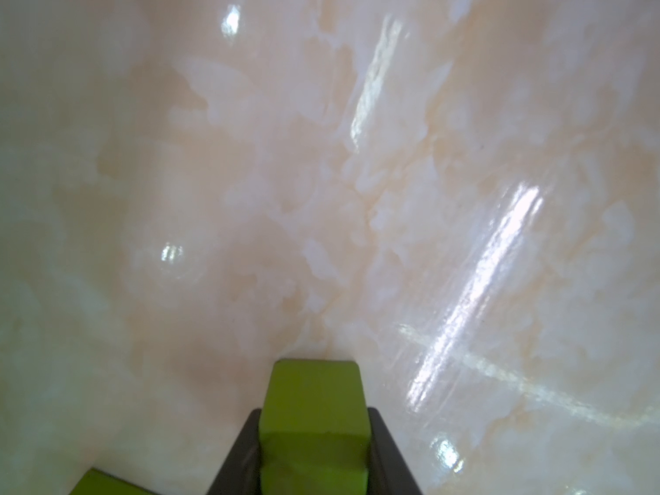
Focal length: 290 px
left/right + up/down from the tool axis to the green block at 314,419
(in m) Right: 0.000 meters / up: 0.015 meters.
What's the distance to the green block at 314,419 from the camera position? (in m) 0.080 meters.
